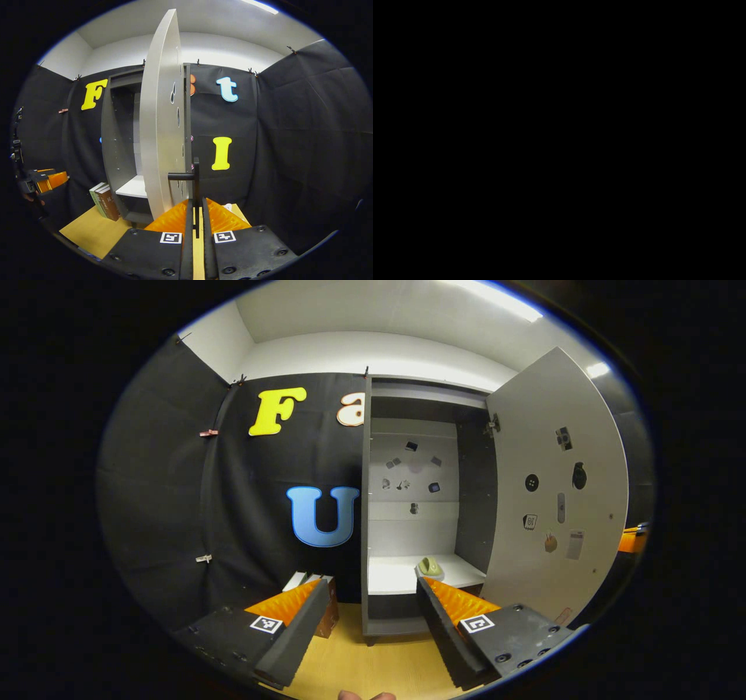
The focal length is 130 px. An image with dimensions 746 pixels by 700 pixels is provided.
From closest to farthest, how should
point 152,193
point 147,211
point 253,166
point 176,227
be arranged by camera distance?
point 176,227 → point 152,193 → point 147,211 → point 253,166

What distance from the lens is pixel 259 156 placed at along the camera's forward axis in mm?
994

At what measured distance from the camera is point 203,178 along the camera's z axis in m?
1.011

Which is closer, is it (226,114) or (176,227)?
(176,227)

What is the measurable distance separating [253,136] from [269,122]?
0.725 ft

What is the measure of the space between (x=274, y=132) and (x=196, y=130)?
62.6 cm

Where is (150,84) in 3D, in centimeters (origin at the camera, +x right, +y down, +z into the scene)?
(-2.9, -5.0, 8.8)

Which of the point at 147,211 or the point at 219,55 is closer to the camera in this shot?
the point at 147,211

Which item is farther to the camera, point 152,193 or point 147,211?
point 147,211

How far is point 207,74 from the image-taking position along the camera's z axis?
0.921m

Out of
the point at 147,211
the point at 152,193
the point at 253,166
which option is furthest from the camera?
the point at 253,166

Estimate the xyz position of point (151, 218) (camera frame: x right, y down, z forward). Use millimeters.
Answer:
(-183, 442, 495)

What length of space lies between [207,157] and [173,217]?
0.932 meters

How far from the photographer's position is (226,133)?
0.990 meters

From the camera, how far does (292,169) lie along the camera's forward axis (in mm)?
574

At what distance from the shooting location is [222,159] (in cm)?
101.1

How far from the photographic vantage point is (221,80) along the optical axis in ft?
3.050

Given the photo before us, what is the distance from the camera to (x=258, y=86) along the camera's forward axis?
0.945 metres

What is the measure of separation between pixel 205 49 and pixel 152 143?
4.433ft

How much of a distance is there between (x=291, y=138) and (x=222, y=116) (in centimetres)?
57.6

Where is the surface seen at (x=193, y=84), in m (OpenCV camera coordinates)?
(0.052, -0.510, 0.912)

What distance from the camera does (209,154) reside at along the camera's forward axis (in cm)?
99.4

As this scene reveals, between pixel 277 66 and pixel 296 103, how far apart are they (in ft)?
1.278
